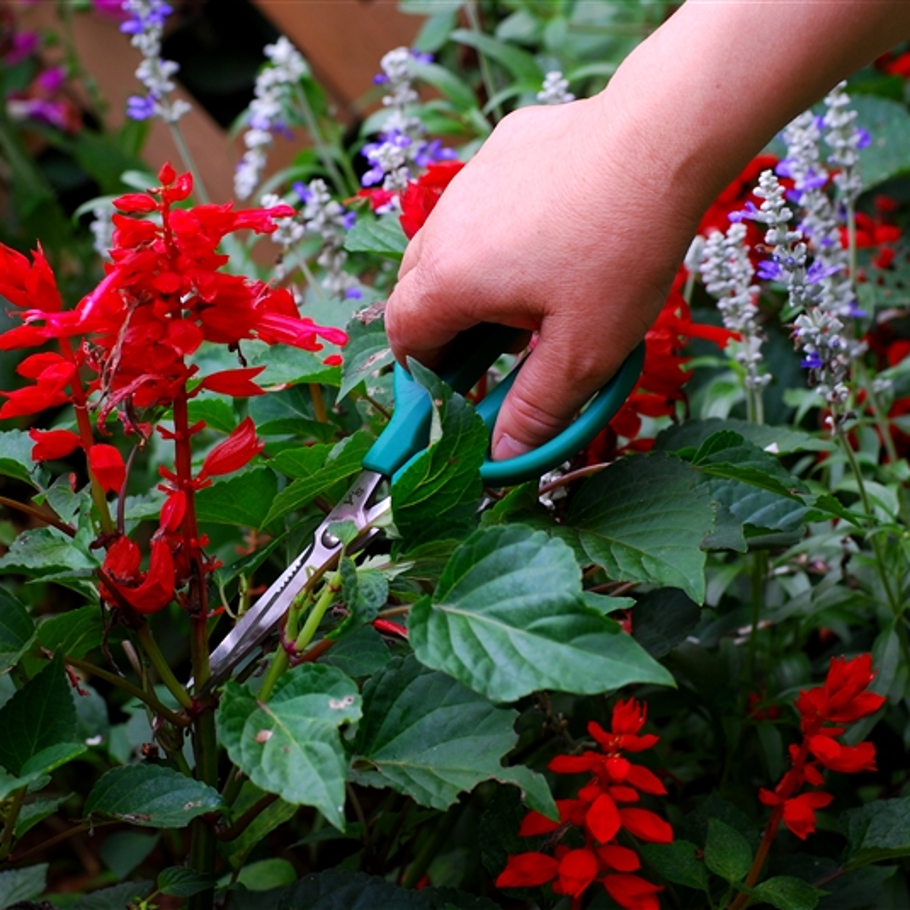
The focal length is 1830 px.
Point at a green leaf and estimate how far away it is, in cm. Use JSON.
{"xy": [521, 623], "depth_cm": 53.5}
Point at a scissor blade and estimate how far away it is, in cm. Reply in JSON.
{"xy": [295, 579], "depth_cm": 60.7}
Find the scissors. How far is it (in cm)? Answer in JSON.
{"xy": [402, 456], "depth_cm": 61.5}
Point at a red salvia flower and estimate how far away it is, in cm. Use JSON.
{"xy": [147, 366], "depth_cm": 55.7}
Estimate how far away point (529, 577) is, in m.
0.54
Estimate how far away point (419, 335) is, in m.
0.62
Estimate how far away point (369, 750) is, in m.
0.59
